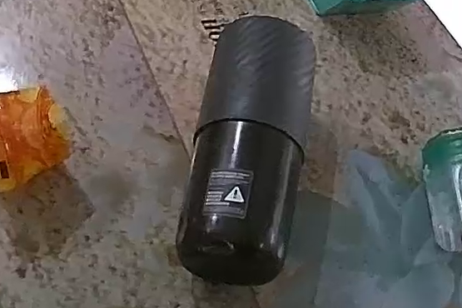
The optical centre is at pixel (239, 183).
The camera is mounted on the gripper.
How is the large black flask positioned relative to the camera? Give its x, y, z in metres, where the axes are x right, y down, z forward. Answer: (0.011, -0.016, 0.295)
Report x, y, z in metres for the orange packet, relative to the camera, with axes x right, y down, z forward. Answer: (-0.129, -0.024, 0.289)
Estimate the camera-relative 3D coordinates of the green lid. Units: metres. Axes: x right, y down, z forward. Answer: (0.166, -0.022, 0.347)
